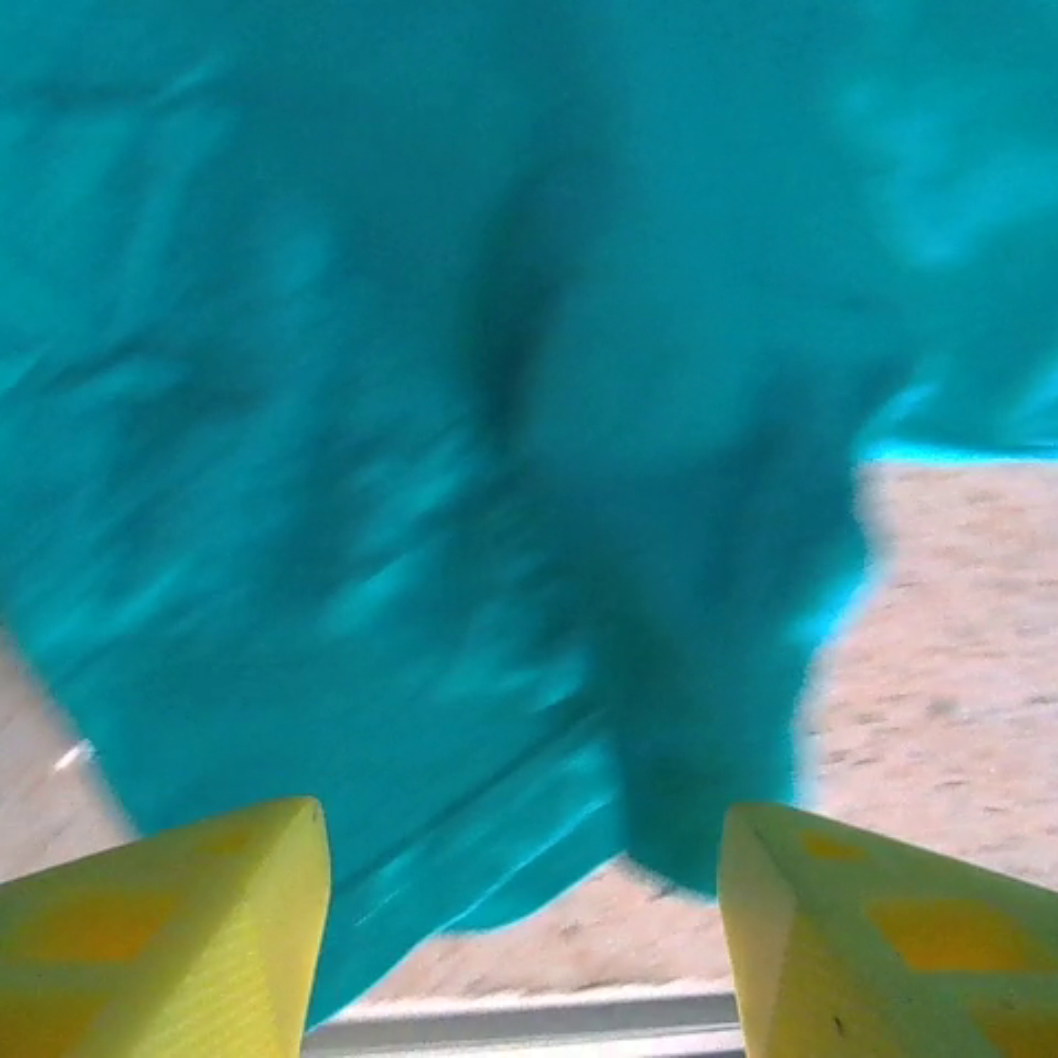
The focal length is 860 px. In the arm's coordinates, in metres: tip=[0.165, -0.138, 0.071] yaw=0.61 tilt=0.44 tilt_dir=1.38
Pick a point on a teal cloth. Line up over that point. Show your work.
Teal cloth: at (415, 373)
Where the gripper would land: (414, 666)
Error right in the image ≈ 0.001 m
Error up in the image ≈ 0.050 m
Image right, in the arm's axes = (cos(yaw), sin(yaw)) = (cos(0.61), sin(0.61)) = (0.820, 0.573)
Image up, in the arm's axes = (-sin(yaw), cos(yaw)) = (-0.573, 0.820)
Move = error right · image right + error up · image up = 0.001 · (0.820, 0.573) + 0.050 · (-0.573, 0.820) = (-0.028, 0.042) m
New position = tip + move = (0.165, -0.138) + (-0.028, 0.042) = (0.137, -0.096) m
Distance to move = √((-0.028)² + 0.042²) = 0.050 m
Already lined up (within 0.02 m)? 0.050 ≥ 0.02, so no
